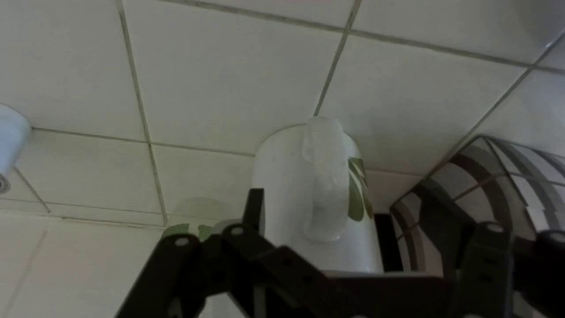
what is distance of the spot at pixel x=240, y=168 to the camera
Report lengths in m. 0.259m
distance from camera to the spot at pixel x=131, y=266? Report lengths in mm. 312mm
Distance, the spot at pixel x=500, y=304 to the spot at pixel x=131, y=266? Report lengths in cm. 31.6cm
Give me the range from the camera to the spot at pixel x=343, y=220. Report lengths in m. 0.175m
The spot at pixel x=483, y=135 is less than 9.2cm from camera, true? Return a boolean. false
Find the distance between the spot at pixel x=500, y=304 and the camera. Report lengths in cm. 7.4cm
